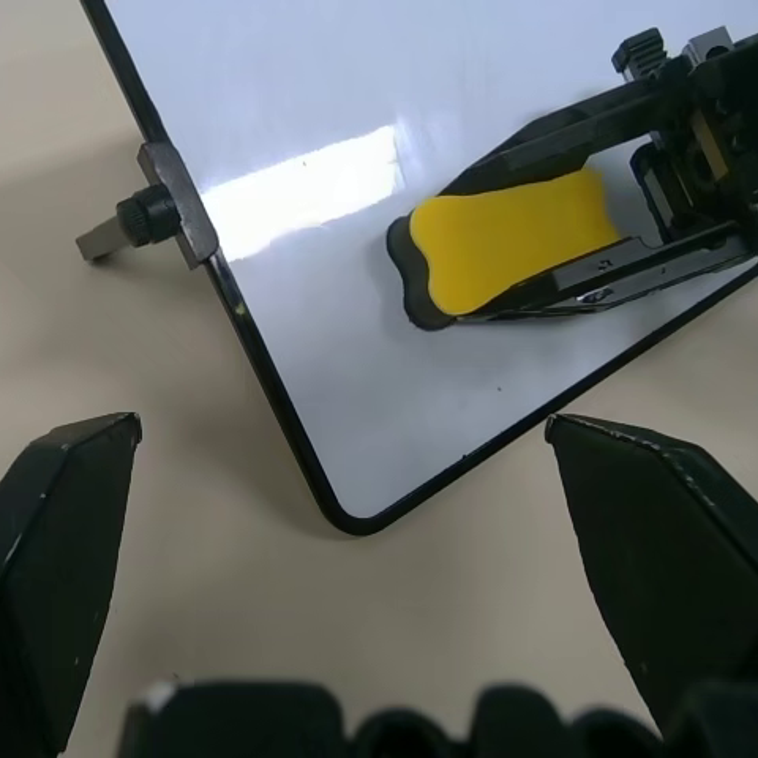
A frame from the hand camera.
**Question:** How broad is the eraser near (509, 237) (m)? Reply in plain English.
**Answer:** The width across the eraser near (509, 237) works out to 0.027 m.

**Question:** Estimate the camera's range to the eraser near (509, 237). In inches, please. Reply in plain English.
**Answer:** The camera sees the eraser near (509, 237) at a depth of 6.7 in.

